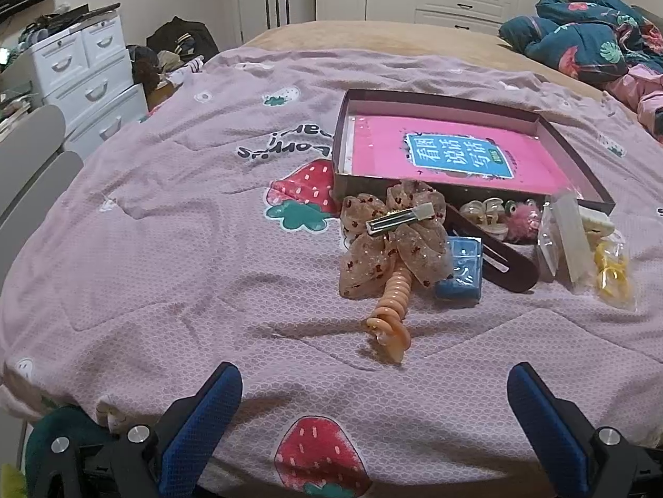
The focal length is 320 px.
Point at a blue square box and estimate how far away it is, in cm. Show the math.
Location: (467, 250)
Edge pixels: (457, 300), (461, 237)
Span in pixels = √((461 - 457)² + (300 - 237)²) = 63 px
Physical span ≈ 4.6 cm
Distance = focal length · physical span / span in pixels = 320 · 4.6 / 63 = 23.4 cm
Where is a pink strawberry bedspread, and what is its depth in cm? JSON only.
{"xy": [192, 248], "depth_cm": 24.5}
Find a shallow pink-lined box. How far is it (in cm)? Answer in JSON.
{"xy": [467, 148], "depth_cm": 37.5}
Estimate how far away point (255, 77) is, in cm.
52.5
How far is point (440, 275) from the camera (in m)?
0.22
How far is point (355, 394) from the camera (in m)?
0.17
